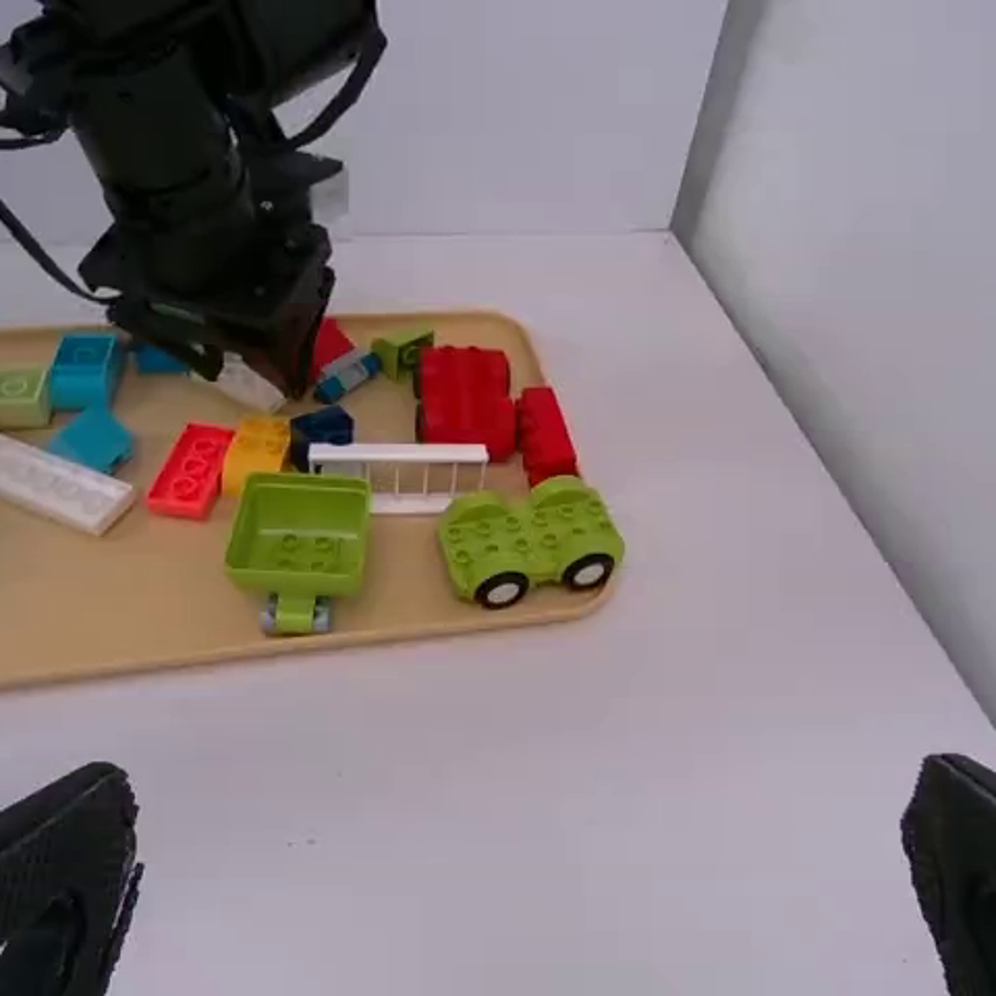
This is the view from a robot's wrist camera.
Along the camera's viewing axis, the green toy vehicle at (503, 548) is forty-three centimetres out.
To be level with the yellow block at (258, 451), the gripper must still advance thirty-five centimetres.
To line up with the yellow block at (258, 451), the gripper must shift left.
